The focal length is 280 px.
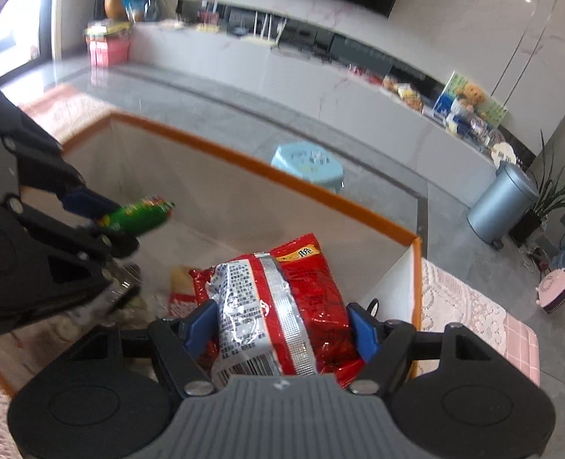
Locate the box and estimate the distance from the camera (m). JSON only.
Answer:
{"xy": [249, 164], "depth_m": 0.196}

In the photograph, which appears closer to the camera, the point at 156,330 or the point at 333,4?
the point at 156,330

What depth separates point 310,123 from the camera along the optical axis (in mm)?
1390

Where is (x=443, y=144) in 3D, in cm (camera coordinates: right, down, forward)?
(80.3, -43.4, 119.5)

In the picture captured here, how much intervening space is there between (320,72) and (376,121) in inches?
14.69

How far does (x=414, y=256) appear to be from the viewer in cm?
18.6

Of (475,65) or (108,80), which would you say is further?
(108,80)

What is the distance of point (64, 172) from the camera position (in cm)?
12.7

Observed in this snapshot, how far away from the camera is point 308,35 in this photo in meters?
1.330

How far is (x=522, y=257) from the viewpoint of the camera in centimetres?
122.1

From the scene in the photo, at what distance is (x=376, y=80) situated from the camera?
4.371 ft

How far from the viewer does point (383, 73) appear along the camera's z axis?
53.41 inches

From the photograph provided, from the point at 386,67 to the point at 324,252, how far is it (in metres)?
1.549

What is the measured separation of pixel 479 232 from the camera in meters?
1.176

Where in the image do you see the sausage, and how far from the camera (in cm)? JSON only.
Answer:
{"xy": [140, 216], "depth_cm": 16.5}

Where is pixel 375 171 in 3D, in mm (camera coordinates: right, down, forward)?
(434, -277, 1256)

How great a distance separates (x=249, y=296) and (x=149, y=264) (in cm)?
16.5

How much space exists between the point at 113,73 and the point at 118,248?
1.911m

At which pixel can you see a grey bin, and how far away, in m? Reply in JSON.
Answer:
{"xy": [501, 205], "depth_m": 1.046}

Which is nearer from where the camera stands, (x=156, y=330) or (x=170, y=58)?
(x=156, y=330)
